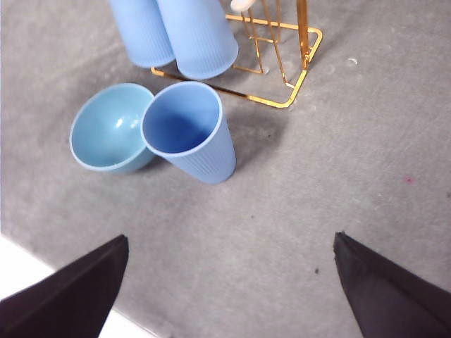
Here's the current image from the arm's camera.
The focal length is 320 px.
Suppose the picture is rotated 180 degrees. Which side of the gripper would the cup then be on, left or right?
right
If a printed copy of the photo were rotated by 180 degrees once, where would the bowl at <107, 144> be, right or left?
right
